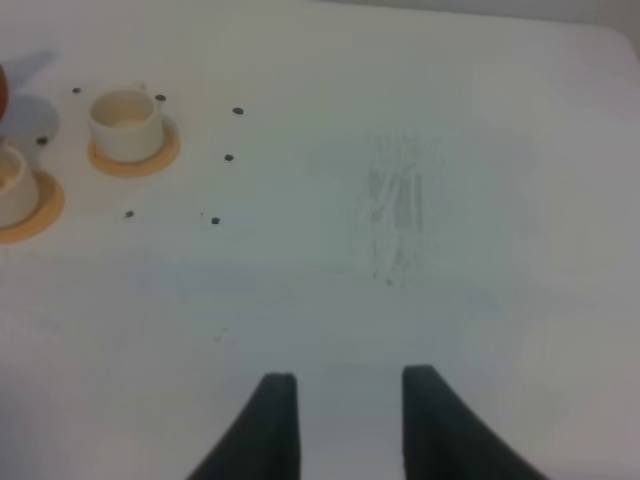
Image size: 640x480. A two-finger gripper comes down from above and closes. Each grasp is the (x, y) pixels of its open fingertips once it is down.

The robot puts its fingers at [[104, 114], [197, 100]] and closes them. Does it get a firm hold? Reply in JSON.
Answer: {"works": false, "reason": "slips"}

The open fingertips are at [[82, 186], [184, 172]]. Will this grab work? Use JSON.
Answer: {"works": false, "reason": "misses"}

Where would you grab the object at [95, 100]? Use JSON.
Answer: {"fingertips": [[80, 147], [178, 129]]}

